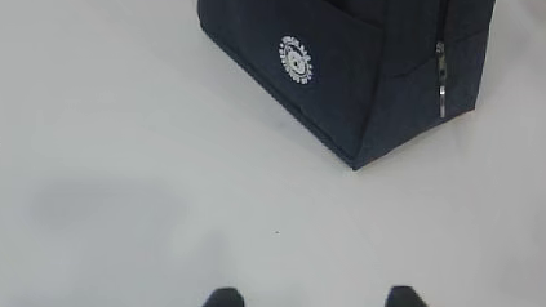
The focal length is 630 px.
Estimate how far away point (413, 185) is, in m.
0.434
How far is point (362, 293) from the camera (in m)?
0.382
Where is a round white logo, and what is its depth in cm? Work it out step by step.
Location: (296, 61)
Endpoints: (283, 39), (309, 82)
Size in pixels = √((309 − 283)² + (82 − 39)²) = 50 px
True size ≈ 3.3 cm
Distance = focal length × true size ÷ size in pixels = 630 × 3.3 ÷ 50 = 41.6 cm
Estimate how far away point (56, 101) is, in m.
0.488
